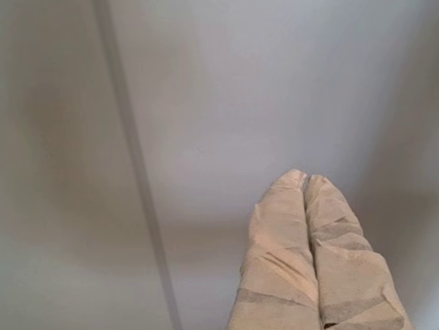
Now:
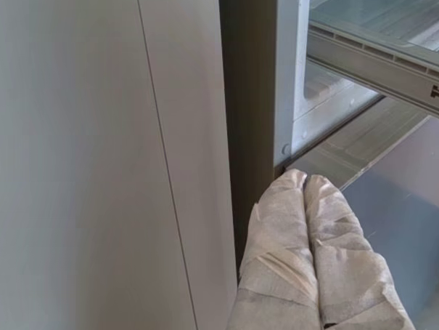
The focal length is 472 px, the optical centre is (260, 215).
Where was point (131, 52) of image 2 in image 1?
out of view
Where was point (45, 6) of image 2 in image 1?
out of view
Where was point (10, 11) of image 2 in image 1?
out of view
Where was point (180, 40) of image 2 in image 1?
out of view
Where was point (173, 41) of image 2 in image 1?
out of view
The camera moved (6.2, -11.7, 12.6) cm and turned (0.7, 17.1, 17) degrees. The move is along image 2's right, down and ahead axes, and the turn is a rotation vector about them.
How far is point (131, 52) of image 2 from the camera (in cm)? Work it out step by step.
Match in image 1: out of view, so can't triangulate
Depth by eye ≈ 27.1 cm
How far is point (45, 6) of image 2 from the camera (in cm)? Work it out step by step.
Match in image 1: out of view, so can't triangulate
Depth by eye ≈ 22.1 cm
